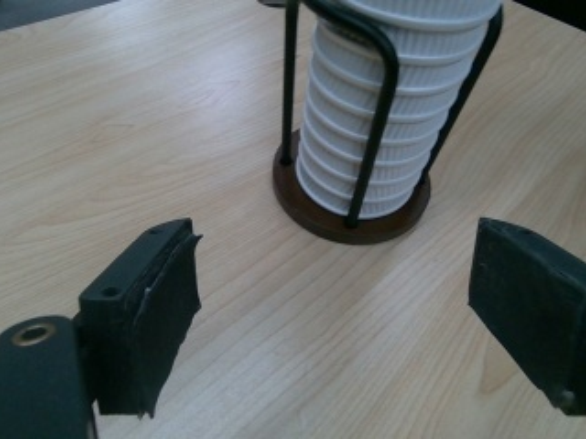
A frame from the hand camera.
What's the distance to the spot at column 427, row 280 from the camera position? Approx. 0.236 m.
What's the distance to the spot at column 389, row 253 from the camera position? Approx. 0.245 m.
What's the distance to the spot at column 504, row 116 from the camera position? Approx. 0.345 m.
